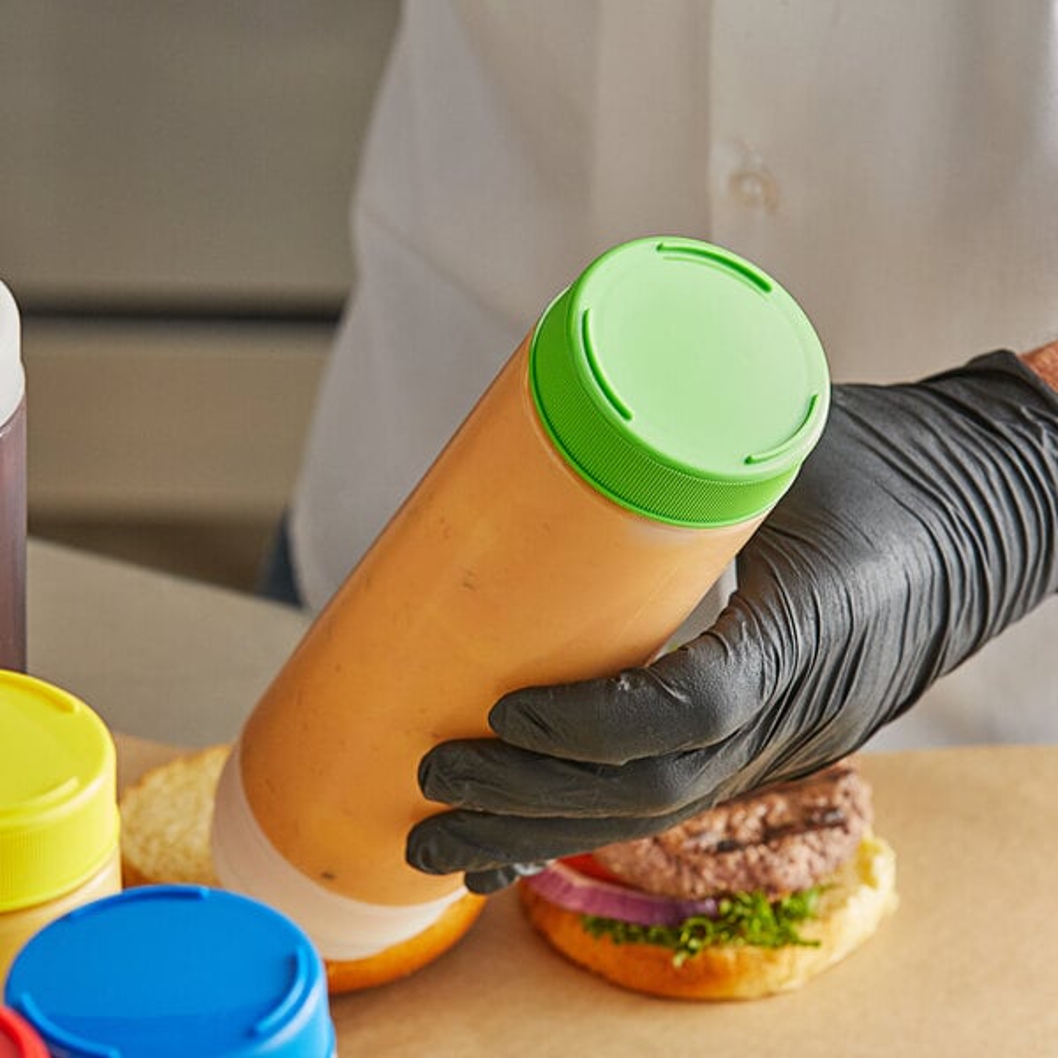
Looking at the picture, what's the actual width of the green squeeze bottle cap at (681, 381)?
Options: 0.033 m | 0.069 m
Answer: 0.069 m
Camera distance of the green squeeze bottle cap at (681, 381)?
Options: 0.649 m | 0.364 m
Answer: 0.649 m
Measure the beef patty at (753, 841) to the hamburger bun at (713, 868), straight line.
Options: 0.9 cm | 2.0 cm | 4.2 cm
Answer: 2.0 cm
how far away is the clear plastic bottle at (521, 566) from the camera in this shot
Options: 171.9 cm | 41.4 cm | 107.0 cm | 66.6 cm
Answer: 66.6 cm
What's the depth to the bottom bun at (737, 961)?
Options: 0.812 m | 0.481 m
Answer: 0.812 m
